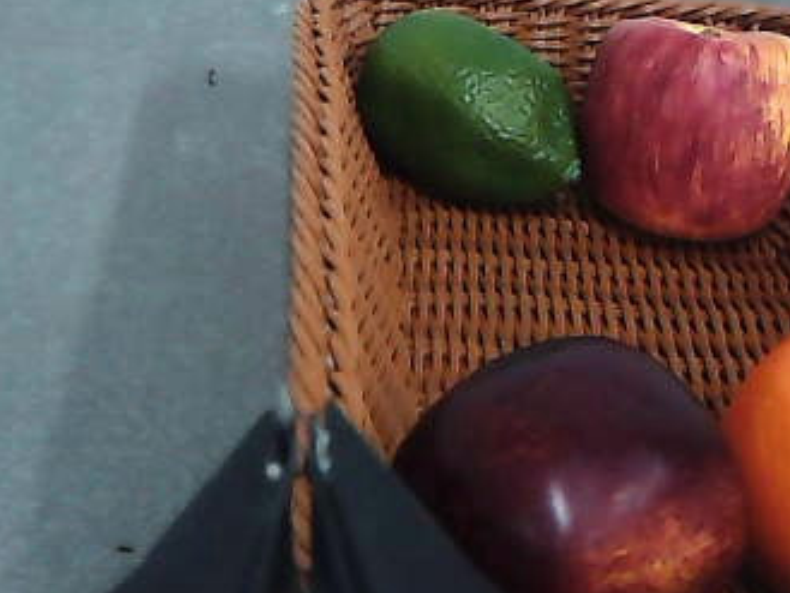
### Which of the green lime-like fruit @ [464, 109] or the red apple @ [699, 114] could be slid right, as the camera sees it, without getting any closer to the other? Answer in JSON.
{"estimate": "the red apple"}

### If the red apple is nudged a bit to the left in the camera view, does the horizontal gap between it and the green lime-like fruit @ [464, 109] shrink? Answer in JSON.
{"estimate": "yes"}

